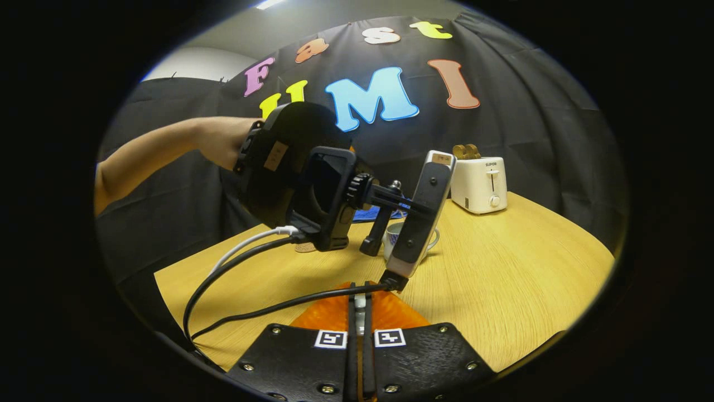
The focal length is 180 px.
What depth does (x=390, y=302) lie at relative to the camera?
99 mm

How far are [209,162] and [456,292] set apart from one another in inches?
45.90

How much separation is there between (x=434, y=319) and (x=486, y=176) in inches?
15.41

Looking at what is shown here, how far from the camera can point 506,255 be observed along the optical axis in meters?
0.207

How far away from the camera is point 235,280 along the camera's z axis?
0.944ft

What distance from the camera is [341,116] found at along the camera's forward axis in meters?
0.628

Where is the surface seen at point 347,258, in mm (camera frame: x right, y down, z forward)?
(-22, 119, 342)

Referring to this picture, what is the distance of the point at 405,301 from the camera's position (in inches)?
7.55

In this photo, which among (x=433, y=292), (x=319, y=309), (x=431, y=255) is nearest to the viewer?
(x=319, y=309)

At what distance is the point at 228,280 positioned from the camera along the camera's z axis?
286mm

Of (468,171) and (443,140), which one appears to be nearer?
(468,171)

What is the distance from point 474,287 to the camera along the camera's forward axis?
0.174m

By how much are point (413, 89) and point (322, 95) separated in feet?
1.256

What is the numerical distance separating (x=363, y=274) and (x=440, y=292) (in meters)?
0.129

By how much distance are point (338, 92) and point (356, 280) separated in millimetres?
755

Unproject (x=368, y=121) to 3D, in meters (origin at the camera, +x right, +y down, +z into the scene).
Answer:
(0.036, -0.360, 0.612)

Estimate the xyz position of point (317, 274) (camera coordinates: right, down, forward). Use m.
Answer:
(-0.074, 0.140, 0.293)

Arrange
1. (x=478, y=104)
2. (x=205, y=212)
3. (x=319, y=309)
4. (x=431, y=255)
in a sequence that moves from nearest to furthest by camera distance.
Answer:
1. (x=319, y=309)
2. (x=431, y=255)
3. (x=478, y=104)
4. (x=205, y=212)

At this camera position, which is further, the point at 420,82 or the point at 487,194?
the point at 420,82

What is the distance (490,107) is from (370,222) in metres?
0.734

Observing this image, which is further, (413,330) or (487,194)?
(487,194)

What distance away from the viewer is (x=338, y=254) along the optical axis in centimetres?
36.1

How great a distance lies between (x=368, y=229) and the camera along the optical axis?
1.606 feet
